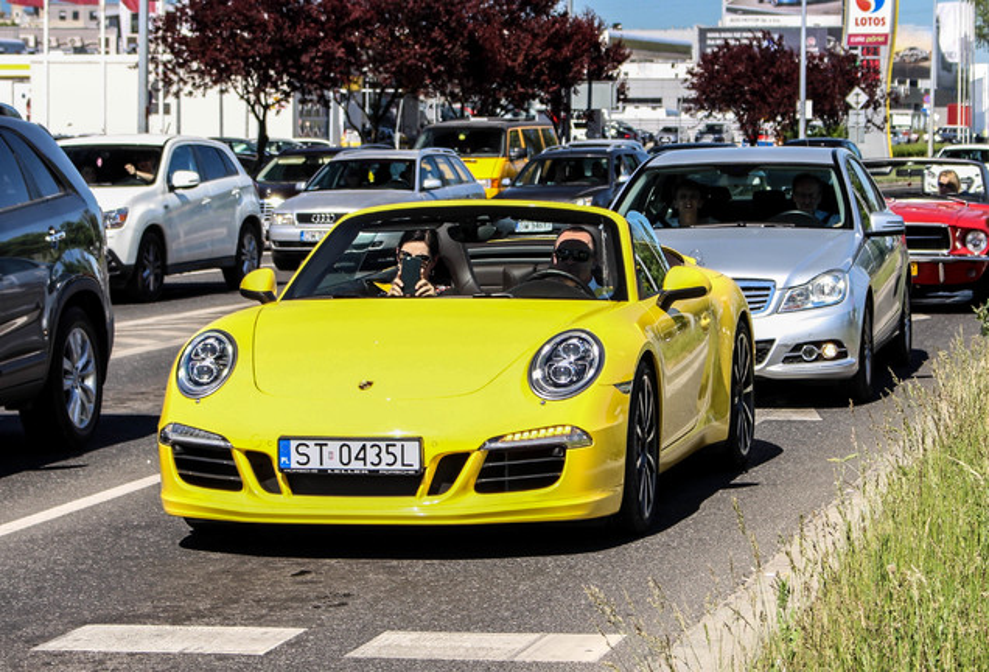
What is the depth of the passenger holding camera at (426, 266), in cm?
848.4
